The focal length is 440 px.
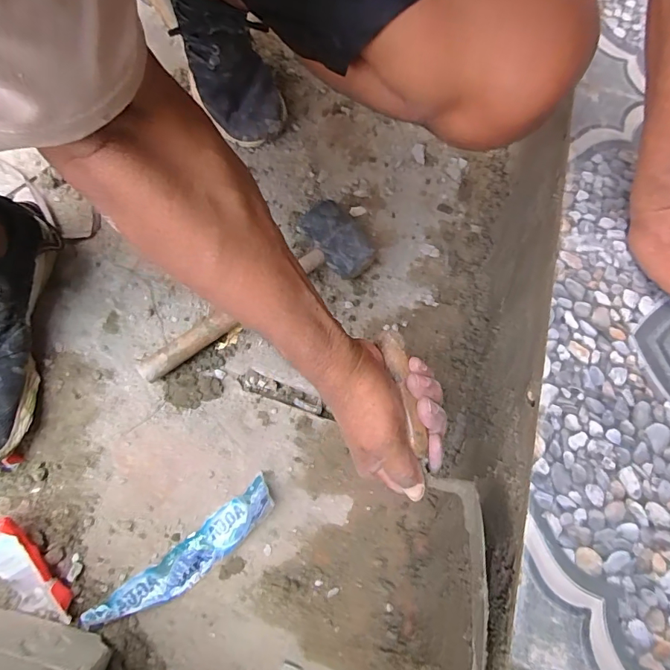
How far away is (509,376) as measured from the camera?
0.414m

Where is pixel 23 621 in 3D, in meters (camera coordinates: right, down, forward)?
(-0.281, 0.259, 0.397)

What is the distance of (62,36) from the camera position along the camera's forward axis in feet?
0.601

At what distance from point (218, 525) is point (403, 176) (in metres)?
0.495

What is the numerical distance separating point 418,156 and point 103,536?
0.598 metres

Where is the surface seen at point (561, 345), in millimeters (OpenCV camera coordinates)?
(179, 8, 347)

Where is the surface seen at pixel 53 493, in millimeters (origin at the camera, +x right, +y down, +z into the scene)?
(-282, 159, 440)

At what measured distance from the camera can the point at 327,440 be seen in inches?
19.46

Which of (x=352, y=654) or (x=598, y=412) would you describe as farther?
(x=352, y=654)

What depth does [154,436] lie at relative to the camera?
1.557 ft

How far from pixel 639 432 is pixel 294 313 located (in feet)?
0.899

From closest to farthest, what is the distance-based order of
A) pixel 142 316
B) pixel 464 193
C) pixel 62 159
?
pixel 62 159 → pixel 142 316 → pixel 464 193

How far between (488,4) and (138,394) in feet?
1.568

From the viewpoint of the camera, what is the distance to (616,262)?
375 millimetres

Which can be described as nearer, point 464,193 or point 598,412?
point 598,412

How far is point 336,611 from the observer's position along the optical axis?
17.40 inches

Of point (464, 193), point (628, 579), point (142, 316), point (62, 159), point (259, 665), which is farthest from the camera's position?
point (464, 193)

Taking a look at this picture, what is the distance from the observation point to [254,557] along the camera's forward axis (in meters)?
0.452

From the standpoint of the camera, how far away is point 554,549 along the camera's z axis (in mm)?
301

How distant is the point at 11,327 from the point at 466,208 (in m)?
0.551

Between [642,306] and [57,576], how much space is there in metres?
0.581

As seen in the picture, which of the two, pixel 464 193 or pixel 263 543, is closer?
pixel 263 543

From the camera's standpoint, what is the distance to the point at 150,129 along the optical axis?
0.900 ft
